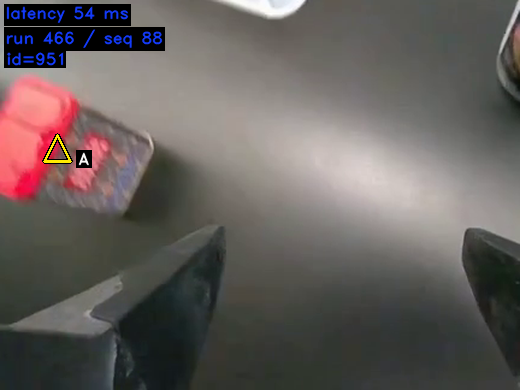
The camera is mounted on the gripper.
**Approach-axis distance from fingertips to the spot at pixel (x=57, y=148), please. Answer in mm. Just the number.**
115

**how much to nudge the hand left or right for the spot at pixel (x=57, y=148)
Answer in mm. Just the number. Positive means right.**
-152

